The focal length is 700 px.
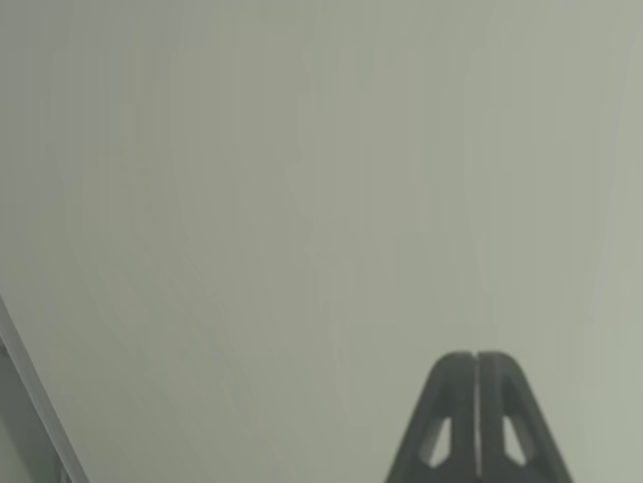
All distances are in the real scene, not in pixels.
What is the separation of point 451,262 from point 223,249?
9.33 inches

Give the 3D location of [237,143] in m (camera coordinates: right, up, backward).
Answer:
(-0.076, 0.093, -0.722)

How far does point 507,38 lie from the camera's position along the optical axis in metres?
0.646

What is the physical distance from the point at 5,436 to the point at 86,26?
20.15 inches

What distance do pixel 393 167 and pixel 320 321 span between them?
7.69 inches

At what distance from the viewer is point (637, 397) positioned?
30.96 inches

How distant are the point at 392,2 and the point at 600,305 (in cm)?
38.4

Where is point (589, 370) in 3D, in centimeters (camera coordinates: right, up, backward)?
(31.3, -15.0, -78.0)

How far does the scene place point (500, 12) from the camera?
0.638 metres

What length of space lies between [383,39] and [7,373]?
2.087 ft

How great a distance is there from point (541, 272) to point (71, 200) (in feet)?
1.586

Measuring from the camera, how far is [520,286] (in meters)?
0.746

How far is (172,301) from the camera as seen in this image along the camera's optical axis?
2.644 feet

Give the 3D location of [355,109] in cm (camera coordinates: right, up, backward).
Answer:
(3.4, 12.4, -69.2)

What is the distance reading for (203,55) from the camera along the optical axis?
0.693 metres

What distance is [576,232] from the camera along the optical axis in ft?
2.332

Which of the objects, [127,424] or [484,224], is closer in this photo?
[484,224]

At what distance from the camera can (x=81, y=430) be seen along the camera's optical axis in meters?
0.894

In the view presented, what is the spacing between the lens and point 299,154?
71.8 centimetres

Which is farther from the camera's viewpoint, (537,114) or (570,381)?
(570,381)

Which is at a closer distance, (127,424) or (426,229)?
(426,229)
